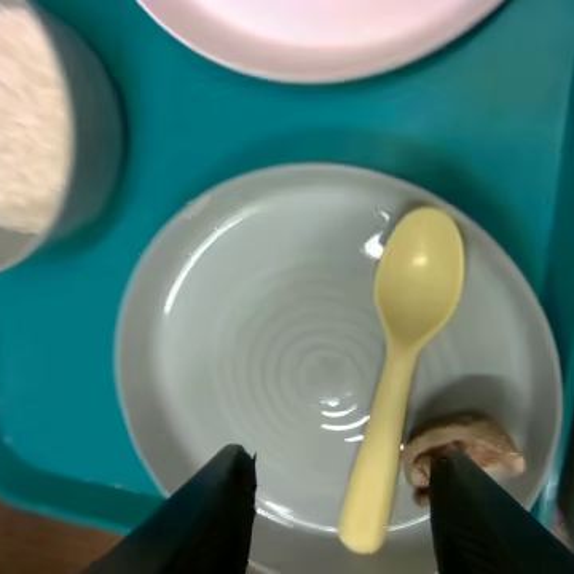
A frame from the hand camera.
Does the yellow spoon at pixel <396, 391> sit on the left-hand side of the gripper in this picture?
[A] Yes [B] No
B
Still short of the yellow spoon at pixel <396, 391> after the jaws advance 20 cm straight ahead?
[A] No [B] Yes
A
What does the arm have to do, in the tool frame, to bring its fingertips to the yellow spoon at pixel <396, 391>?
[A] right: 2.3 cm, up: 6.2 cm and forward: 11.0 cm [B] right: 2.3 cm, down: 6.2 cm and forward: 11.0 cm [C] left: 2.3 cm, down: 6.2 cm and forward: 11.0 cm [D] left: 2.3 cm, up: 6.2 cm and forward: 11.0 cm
B
